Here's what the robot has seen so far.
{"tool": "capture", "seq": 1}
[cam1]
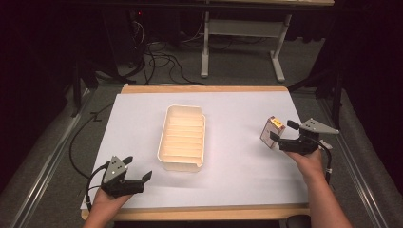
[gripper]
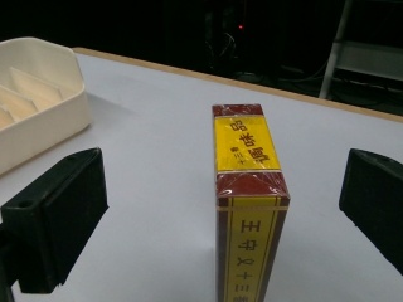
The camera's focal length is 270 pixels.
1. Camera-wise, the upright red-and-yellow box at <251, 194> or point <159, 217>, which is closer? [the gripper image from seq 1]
The upright red-and-yellow box at <251, 194>
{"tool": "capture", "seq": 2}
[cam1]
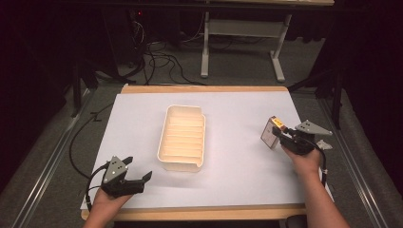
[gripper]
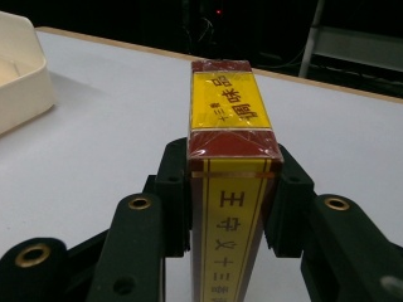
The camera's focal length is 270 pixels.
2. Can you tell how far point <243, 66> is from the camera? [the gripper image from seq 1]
Approximately 197.5 cm
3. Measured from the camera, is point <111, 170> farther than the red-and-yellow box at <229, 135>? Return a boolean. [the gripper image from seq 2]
True
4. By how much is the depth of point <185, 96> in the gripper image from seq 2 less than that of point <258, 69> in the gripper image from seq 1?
156.1 cm
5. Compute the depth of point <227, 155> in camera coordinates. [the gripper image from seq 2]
Approximately 6.9 cm
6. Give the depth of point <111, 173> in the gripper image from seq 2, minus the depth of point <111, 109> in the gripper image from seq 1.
-14.3 cm
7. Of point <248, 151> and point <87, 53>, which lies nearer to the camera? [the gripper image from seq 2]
Point <248, 151>
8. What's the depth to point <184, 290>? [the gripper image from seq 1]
Approximately 18.7 cm
